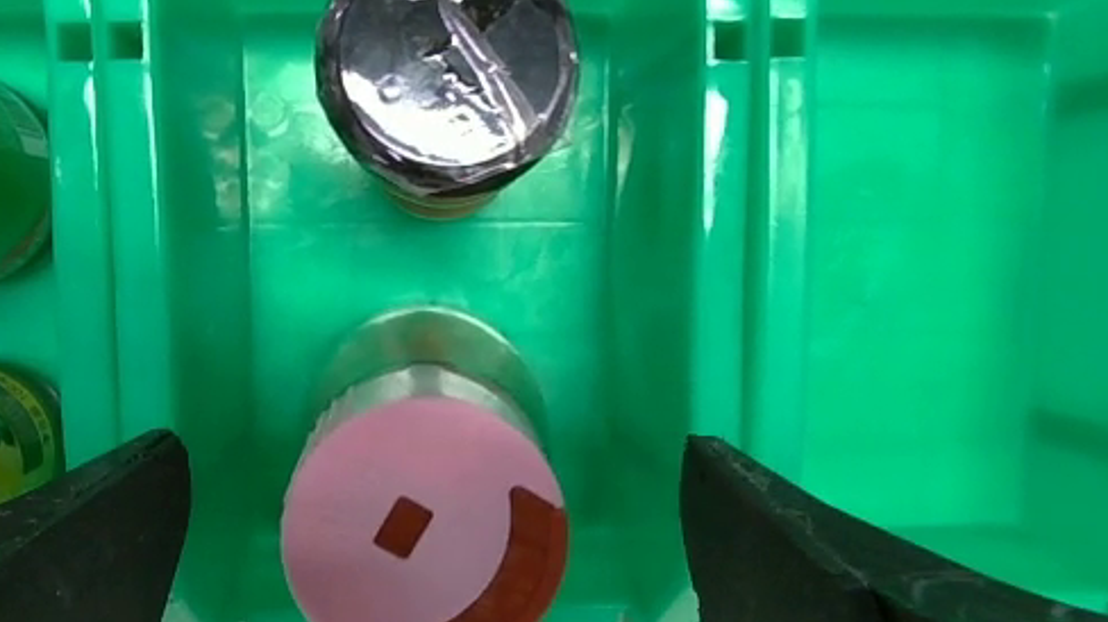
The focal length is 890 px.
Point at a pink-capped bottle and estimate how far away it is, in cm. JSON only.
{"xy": [423, 550], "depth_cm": 14.2}
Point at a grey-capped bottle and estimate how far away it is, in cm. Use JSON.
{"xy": [446, 55], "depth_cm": 13.4}
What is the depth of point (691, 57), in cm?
17.1
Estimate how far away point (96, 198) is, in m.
0.165
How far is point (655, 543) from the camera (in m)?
0.202
